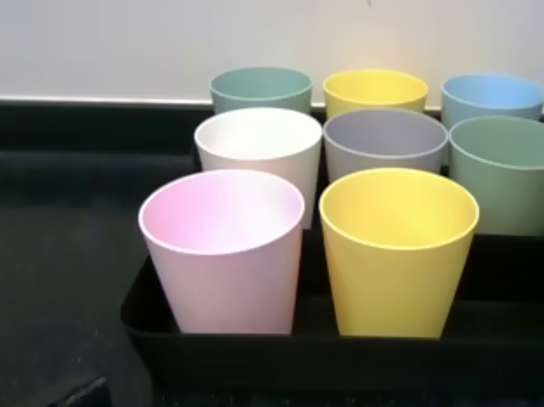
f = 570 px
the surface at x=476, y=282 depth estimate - 32.3 cm.
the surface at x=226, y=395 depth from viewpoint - 28.6 cm.
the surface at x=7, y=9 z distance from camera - 49.0 cm.
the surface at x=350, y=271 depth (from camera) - 25.2 cm.
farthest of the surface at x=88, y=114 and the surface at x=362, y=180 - The surface at x=88, y=114.
